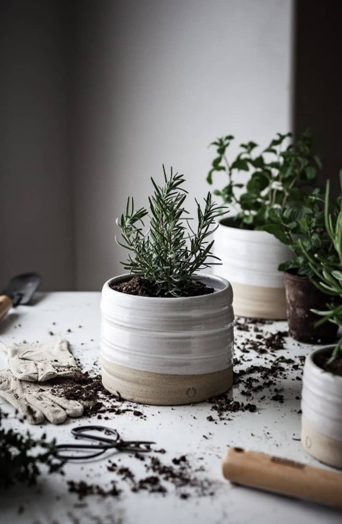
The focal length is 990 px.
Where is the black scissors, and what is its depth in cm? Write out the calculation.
Position in the image: (102, 443)
Edges: (56, 446), (154, 442)
Span in pixels = sqrt((154 - 56)^2 + (446 - 442)^2) = 98 px
Actual span: about 10.5 cm
Depth = focal length * actual span / span in pixels = 990 * 10.5 / 98 = 106.1 cm
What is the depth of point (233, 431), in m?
1.09
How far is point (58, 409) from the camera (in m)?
1.12
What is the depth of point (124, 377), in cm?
115.5
